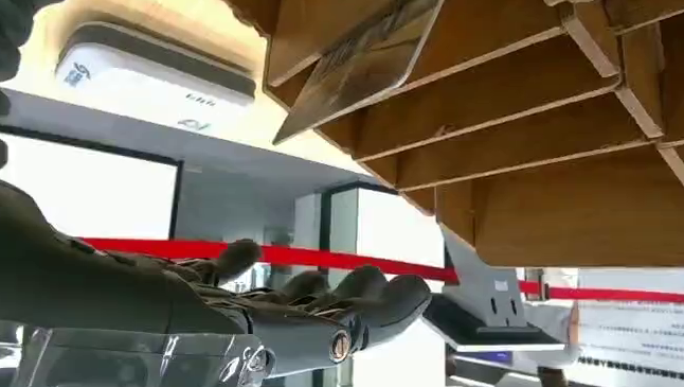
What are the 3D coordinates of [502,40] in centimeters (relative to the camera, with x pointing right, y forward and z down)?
(4.3, 12.4, -4.1)

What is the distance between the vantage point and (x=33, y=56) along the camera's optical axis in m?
0.320

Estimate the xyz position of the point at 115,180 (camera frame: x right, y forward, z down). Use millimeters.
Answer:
(-1504, 2944, -84)

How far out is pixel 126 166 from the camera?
117.75 inches

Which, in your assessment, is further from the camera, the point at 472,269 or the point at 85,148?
the point at 85,148

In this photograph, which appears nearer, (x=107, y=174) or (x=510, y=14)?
(x=510, y=14)

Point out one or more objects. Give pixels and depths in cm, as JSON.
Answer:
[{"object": "card", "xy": [371, 55], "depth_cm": 11.4}]

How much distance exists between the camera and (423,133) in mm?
167

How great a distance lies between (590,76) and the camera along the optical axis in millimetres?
125

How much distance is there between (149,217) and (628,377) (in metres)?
5.833

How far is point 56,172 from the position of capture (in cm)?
274.9

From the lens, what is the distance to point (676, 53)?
0.436 feet

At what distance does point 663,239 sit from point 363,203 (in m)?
3.030

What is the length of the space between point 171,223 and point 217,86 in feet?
9.959

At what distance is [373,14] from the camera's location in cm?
12.7

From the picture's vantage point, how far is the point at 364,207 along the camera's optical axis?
10.500ft

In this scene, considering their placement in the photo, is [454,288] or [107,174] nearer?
[454,288]

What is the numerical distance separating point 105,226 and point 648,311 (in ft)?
20.068
